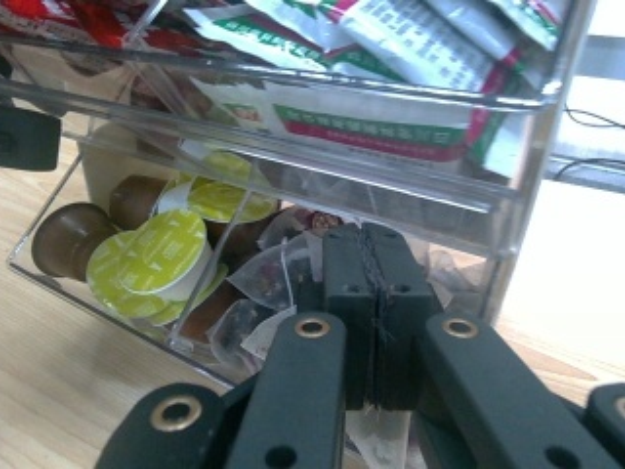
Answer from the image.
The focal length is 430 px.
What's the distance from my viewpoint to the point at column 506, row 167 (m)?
About 0.119 m.
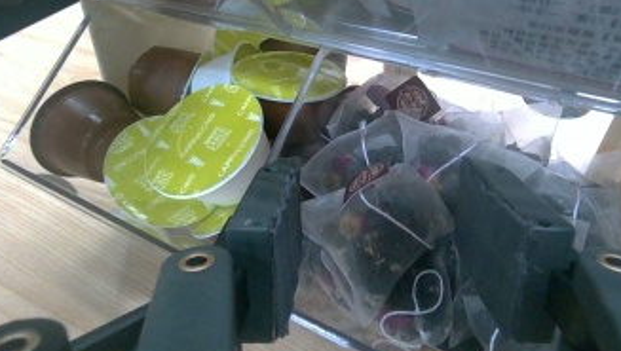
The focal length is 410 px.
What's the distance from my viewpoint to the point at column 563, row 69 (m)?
About 0.097 m.
